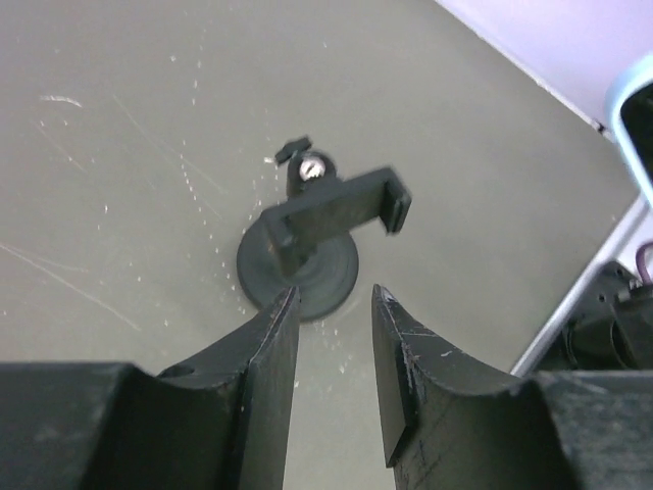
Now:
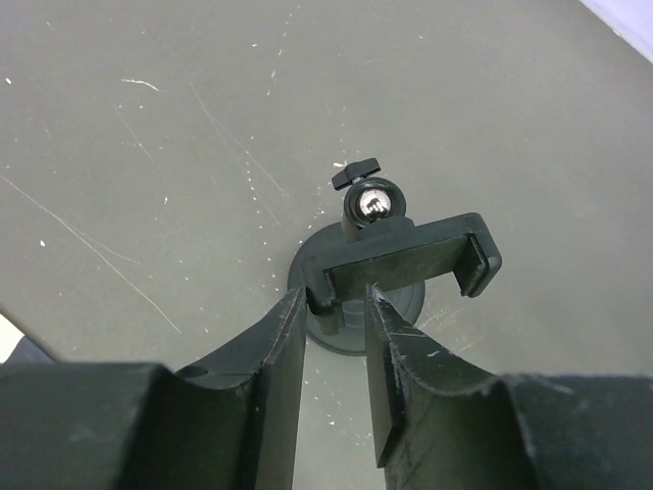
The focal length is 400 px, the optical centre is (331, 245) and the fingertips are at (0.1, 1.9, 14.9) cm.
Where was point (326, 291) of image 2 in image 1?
[283, 235]
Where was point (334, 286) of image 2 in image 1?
[289, 230]
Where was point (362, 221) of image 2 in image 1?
[303, 184]
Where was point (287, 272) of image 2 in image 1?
[235, 258]
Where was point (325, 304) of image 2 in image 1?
[283, 245]
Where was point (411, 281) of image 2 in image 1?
[347, 226]
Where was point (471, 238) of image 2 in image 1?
[386, 185]
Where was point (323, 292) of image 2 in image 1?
[281, 236]
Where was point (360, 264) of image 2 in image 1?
[309, 211]
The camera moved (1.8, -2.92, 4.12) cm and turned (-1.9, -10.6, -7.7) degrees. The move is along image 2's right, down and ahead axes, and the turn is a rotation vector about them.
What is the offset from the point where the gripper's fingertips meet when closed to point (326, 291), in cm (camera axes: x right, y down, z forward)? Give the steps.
Match in image 1: (283, 235)
Lens distortion: small
Corrected for the turn = (283, 235) rotated by (1.9, 10.6, 7.7) degrees = (360, 220)
Shift in y = 220 - 291 = -71 px
Pixels from centre = 220 - 245 = -25 px
Depth = (focal length * move down - pixels from centre * move ahead) / shift = (400 * (-2.92) - (-25) * 4.12) / (-71) = (-1168 - (-103)) / (-71) = -1065 / (-71) = 15.0 cm
Right of the camera = (x - centre x) * depth / focal length = (326 - 331) * 15.0 / 400 = -0.2 cm
Down from the camera = (y - centre y) * depth / focal length = (291 - 245) * 15.0 / 400 = 1.7 cm
Offset = (right, down, depth) - fingertips = (-0.2, 1.7, 15.0) - (0.1, 1.9, 14.9) = (-0.3, -0.2, 0.1) cm
Between the fingers? yes
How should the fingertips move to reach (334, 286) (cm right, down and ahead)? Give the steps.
Match in image 1: (289, 230)
Lens distortion: small
Corrected for the turn = (289, 230) rotated by (1.9, 10.6, 7.7) degrees = (366, 216)
Shift in y = 216 - 286 = -70 px
Pixels from centre = 216 - 245 = -29 px
Depth = (focal length * move down - pixels from centre * move ahead) / shift = (400 * (-2.92) - (-29) * 4.12) / (-70) = (-1168 - (-119.48)) / (-70) = -1048.52 / (-70) = 15.0 cm
Right of the camera = (x - centre x) * depth / focal length = (334 - 331) * 15.0 / 400 = 0.1 cm
Down from the camera = (y - centre y) * depth / focal length = (286 - 245) * 15.0 / 400 = 1.5 cm
Offset = (right, down, depth) - fingertips = (0.1, 1.5, 15.0) - (0.1, 1.9, 14.9) = (0.0, -0.4, 0.1) cm
Between the fingers? yes
